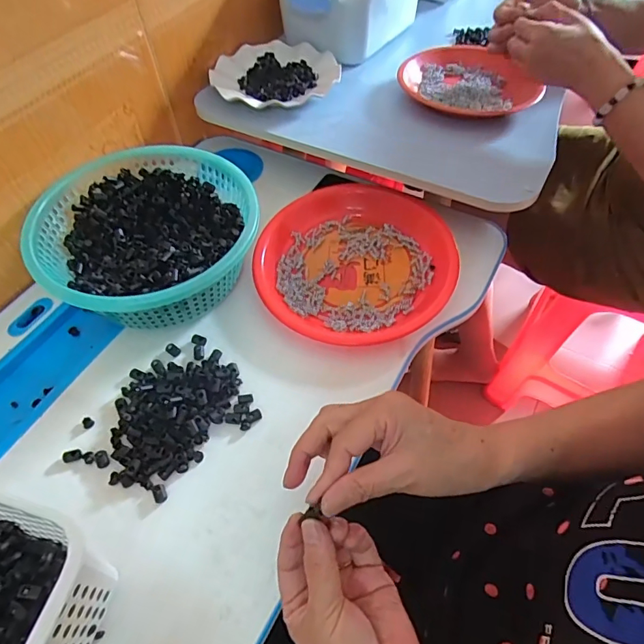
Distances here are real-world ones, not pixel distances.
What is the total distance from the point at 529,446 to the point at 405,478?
93 millimetres

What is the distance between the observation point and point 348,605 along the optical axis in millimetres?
288

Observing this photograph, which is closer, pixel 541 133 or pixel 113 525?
pixel 113 525

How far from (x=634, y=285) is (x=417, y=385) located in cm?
38.4

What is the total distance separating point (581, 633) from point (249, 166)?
2.228 ft

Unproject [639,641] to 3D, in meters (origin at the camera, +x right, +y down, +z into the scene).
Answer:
(0.137, 0.137, 0.201)

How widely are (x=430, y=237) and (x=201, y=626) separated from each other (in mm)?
451

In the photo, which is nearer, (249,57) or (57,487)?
(57,487)

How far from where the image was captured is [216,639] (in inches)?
14.04

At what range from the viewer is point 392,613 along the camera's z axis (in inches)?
11.64

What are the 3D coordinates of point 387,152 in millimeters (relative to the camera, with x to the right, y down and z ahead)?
(80, -207, 571)

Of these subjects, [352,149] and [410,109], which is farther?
[410,109]

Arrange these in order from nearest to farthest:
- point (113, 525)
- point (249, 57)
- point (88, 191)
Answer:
point (113, 525), point (88, 191), point (249, 57)

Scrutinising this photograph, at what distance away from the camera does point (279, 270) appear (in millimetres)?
561

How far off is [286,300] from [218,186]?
0.176 metres

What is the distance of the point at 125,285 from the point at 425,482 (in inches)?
14.24

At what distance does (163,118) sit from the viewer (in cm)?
67.5

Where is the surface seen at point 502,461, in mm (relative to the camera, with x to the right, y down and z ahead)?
(118, 92, 305)

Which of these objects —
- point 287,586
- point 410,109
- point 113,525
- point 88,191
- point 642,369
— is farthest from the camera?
point 642,369

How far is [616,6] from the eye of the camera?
70.5 cm

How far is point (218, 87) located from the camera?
0.674m

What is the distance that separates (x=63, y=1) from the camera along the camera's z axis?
0.512 m

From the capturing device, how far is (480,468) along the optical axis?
0.298 m
